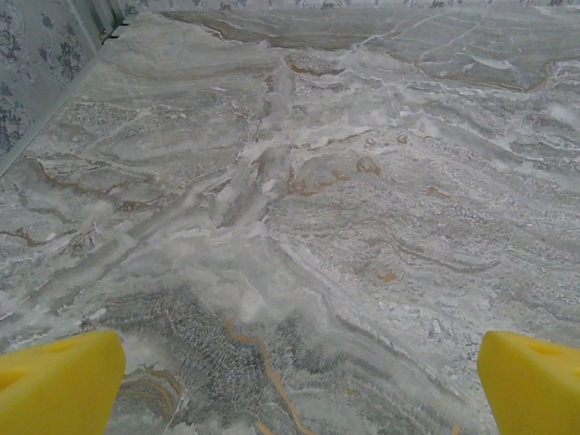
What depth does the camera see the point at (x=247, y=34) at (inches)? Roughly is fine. Around 13 inches
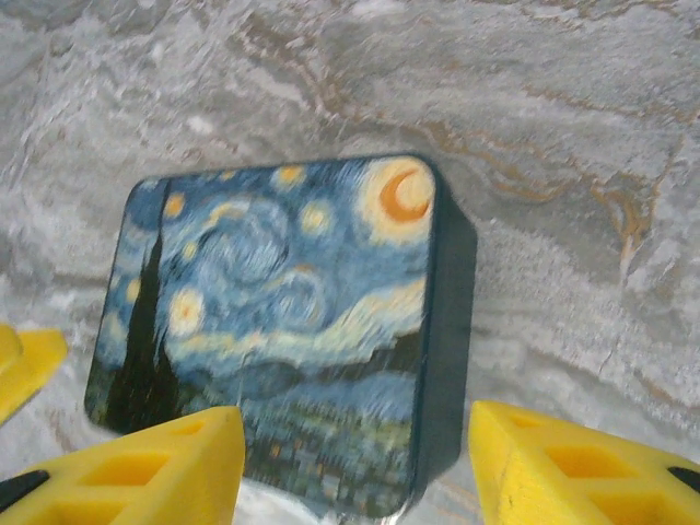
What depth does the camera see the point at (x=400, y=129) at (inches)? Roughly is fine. Around 10 inches
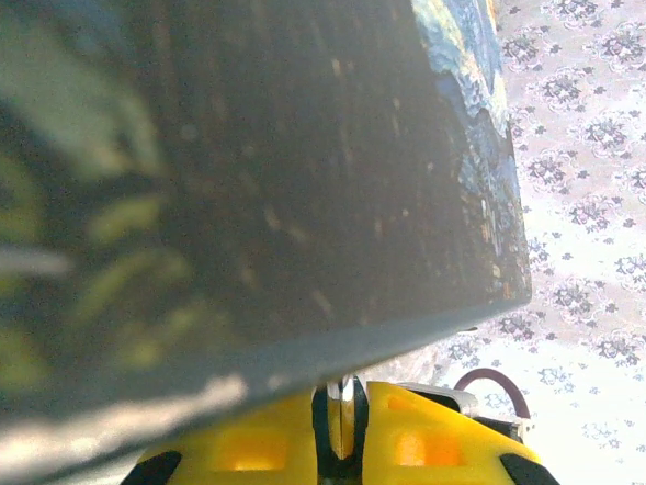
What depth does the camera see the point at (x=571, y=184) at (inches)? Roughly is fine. Around 23 inches
